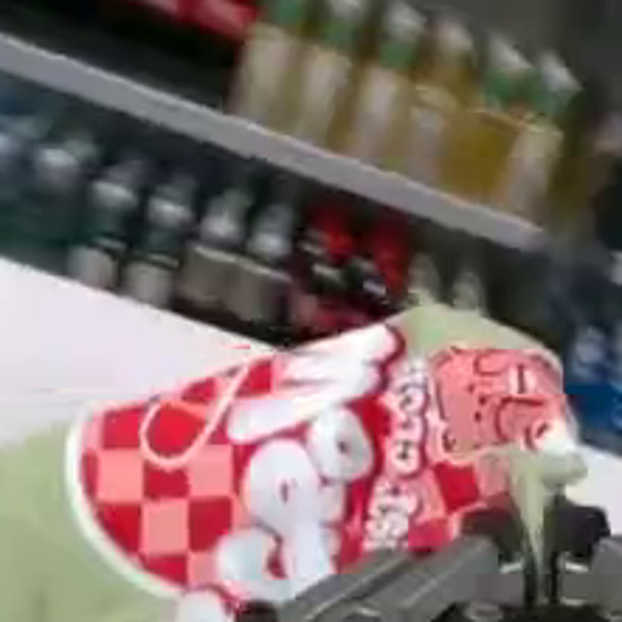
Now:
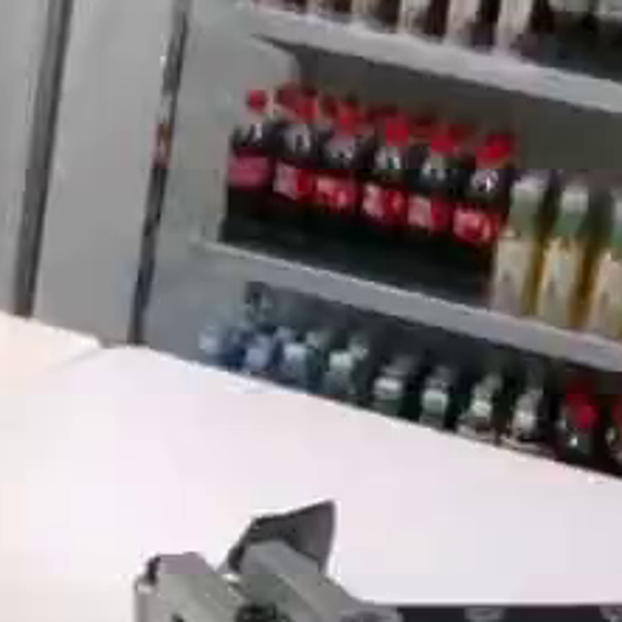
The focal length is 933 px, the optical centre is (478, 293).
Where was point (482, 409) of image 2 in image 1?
[221, 228]
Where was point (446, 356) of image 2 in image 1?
[184, 164]
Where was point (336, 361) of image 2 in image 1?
[47, 157]
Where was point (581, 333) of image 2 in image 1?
[343, 156]
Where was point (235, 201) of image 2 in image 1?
out of view
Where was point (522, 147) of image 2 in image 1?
out of view
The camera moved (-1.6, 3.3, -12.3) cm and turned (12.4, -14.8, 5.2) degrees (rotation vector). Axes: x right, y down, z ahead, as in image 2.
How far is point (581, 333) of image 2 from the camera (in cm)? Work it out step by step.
In image 1: (343, 156)
Lens distortion: small
Corrected for the turn = (343, 156) rotated by (-12.4, 14.8, -5.2) degrees = (584, 362)
Disparity in y = 362 - 333 = 29 px
Pixels from centre = 362 - 293 = 69 px
Depth = (focal length * move down - pixels from centre * move ahead) / disparity = (933 * 3.3 - 69 * (-12.3)) / 29 = (3078.9 - (-848.7)) / 29 = 3927.6 / 29 = 135.4 cm
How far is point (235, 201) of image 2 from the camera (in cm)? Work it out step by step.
In image 1: out of view, so can't triangulate
Depth ≈ 141.3 cm
